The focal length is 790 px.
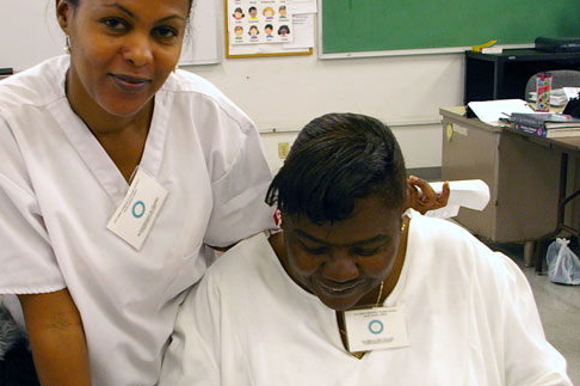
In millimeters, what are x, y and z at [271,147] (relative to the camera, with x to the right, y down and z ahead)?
(-143, -330, 5817)

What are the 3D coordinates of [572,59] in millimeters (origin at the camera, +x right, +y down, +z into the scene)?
(1851, -879, 5567)

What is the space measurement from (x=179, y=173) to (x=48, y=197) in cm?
21

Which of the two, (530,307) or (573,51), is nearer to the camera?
(530,307)

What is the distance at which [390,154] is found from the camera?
1124 mm

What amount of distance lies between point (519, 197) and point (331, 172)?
350 centimetres

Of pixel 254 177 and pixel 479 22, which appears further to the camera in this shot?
pixel 479 22

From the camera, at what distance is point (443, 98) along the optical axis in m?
6.03

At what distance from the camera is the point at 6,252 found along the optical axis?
1.11 metres

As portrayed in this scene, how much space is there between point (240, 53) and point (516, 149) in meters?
2.13

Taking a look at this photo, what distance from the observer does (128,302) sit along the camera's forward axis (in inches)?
46.9

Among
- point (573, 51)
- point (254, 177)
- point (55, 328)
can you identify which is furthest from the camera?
point (573, 51)

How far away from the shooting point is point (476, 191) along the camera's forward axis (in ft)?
4.87

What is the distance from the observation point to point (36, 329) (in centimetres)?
112

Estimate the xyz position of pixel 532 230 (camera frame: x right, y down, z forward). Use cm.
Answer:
(130, 21, 445)

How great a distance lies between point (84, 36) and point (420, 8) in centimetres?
506

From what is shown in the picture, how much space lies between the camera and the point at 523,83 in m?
5.67

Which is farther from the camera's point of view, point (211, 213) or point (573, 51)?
point (573, 51)

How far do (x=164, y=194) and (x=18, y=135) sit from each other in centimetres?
24

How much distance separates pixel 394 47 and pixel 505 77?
0.79 metres

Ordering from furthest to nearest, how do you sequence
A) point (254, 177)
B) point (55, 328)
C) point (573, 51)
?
point (573, 51) > point (254, 177) > point (55, 328)

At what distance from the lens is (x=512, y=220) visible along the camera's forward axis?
440 cm

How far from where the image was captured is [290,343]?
118 cm
